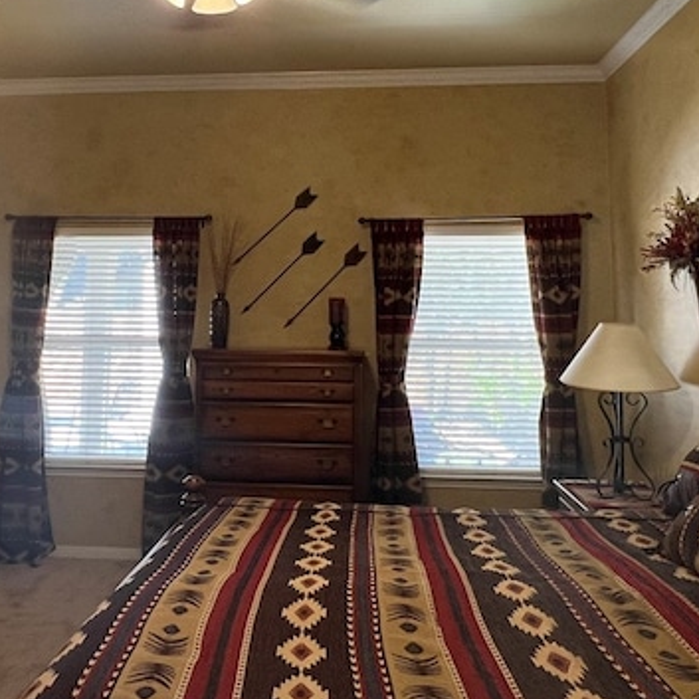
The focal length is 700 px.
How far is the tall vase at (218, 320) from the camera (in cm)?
413.3
